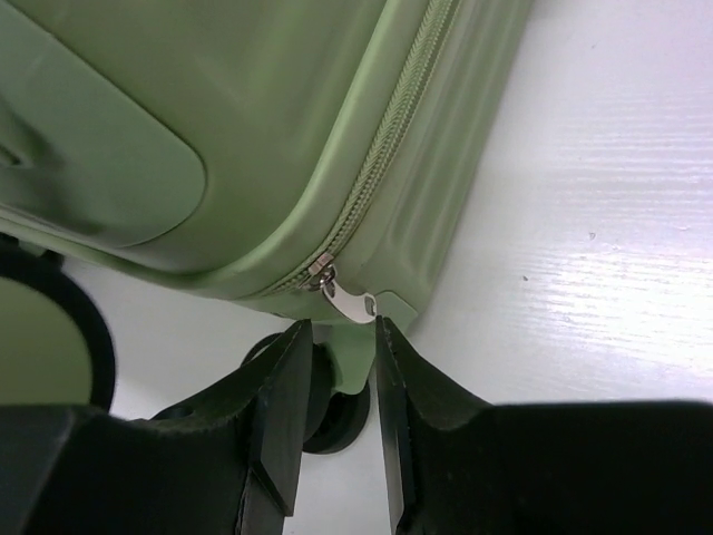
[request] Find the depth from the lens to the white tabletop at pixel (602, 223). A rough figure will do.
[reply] 21 cm
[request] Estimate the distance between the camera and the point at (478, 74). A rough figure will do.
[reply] 22 cm
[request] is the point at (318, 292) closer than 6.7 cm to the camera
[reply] no
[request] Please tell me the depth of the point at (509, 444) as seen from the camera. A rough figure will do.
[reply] 3 cm
